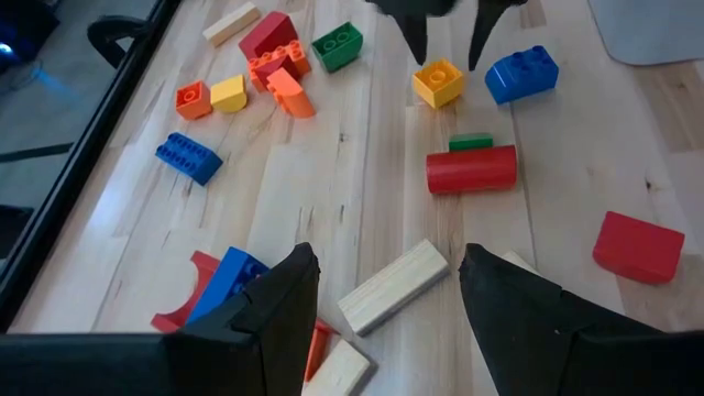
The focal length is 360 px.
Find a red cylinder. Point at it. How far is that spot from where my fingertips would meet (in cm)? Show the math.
Where the fingertips would meet: at (388, 263), depth ≈ 11.0 cm
Red cylinder: at (471, 168), depth ≈ 25.1 cm
Ahead = object depth − fingertip depth = 25.1 − 11.0 = 14.1 cm
Right of the fingertips ≈ 7.2 cm
Down from the fingertips ≈ -4.2 cm
Total distance = √(ahead² + right² + down²) = √(14.1² + 7.2² + (-4.2)²) = 16.4 cm
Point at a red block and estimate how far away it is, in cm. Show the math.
Pixel: (636, 246)
Edge pixels: (628, 279), (646, 221)
Apparent size = √((646 − 628)² + (279 − 221)²) = 61 px
Real size ≈ 3.5 cm
Depth = focal length × real size ÷ apparent size = 360 × 3.5 ÷ 61 = 20.7 cm
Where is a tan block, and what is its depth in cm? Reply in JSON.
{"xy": [393, 288], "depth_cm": 23.4}
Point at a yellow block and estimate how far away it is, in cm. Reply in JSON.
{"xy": [438, 81], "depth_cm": 30.4}
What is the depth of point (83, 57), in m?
2.586
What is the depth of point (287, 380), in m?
0.075
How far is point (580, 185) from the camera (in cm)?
24.9
